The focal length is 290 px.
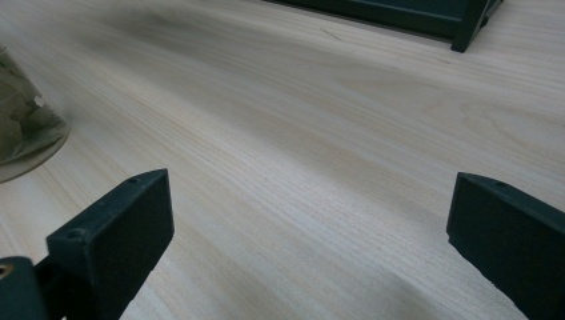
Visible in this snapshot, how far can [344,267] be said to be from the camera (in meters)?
0.12

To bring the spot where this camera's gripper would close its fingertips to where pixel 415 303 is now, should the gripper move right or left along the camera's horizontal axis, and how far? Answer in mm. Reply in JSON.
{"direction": "right", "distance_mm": 40}

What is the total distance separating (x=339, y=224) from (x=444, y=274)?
0.146 ft

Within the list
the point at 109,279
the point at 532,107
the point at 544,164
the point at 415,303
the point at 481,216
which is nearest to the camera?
the point at 109,279

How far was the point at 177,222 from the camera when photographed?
0.14 m

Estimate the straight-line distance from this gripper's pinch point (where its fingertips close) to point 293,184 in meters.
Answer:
0.03

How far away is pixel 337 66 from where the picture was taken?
21.2cm

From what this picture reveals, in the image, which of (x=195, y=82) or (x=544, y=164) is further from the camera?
(x=195, y=82)

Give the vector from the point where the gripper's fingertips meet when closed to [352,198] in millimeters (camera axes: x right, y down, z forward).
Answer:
(25, 10, 26)

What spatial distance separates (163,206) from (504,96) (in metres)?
0.20

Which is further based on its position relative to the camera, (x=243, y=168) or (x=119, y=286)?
(x=243, y=168)

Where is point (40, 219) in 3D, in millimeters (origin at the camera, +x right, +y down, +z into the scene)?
(-122, 30, 146)

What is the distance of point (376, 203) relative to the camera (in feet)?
0.44

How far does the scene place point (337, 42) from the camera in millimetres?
235

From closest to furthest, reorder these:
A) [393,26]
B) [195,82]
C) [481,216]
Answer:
[481,216], [195,82], [393,26]

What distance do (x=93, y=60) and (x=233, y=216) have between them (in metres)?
0.22

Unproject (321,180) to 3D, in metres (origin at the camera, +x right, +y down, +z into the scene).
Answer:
(0.020, 0.010, 0.146)

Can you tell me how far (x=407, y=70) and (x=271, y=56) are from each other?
10.2cm

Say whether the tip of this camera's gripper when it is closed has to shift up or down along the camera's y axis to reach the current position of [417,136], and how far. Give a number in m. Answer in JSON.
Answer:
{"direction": "up", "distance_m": 0.022}

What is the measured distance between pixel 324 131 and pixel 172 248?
0.10 metres

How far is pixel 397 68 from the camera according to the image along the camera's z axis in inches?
7.96

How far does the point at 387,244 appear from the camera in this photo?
0.399 feet

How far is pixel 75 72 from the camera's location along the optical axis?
24.3cm

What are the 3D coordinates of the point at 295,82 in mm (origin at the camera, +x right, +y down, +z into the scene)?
(10, -55, 204)

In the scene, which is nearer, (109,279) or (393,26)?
(109,279)

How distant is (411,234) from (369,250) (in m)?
0.02

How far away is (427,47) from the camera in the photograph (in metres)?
0.22
